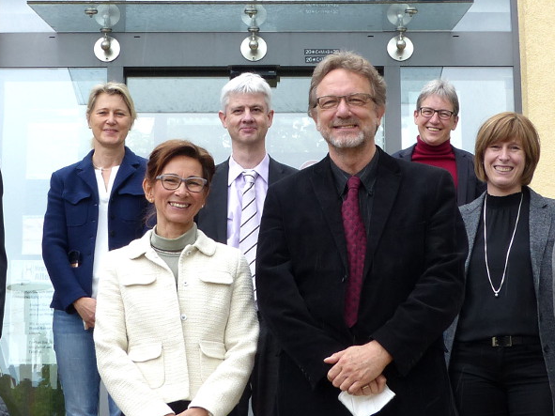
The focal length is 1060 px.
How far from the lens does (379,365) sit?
316 centimetres

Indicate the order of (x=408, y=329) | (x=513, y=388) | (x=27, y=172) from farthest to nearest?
(x=27, y=172), (x=513, y=388), (x=408, y=329)

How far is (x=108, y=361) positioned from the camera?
3439 mm

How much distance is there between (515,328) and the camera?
409cm

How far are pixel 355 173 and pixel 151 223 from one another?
1214 millimetres

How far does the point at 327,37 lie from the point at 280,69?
1.25 ft

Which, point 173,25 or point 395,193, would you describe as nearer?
point 395,193

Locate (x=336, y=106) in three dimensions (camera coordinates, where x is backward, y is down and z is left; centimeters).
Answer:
(-343, -33, -19)

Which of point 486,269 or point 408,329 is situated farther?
point 486,269

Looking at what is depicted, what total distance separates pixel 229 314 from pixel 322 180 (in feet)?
1.79

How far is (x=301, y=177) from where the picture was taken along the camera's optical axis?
138 inches

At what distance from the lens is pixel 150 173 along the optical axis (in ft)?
12.0

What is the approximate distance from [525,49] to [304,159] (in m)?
1.62

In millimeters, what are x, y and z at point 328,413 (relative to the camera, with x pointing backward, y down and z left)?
(-3244, 619, -152)

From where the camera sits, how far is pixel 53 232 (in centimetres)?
457

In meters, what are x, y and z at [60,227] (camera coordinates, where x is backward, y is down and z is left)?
(-4.58, 0.09, 0.94)

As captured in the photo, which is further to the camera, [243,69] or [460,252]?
[243,69]

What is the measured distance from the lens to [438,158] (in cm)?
489

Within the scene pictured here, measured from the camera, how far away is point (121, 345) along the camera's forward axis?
3.49m

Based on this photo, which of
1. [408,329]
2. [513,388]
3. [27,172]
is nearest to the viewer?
[408,329]

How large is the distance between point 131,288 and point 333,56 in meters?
1.02

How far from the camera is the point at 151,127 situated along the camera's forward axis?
7032 millimetres

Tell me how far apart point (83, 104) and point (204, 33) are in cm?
94
